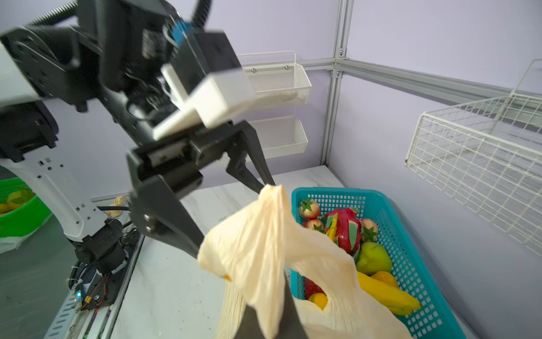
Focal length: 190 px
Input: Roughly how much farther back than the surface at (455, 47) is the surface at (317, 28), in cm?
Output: 27.7 centimetres.
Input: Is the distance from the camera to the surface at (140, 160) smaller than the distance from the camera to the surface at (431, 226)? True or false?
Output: True.
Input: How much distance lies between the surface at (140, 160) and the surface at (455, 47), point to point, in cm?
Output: 52.2 centimetres.
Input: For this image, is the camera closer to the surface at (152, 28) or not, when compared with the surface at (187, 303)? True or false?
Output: True.
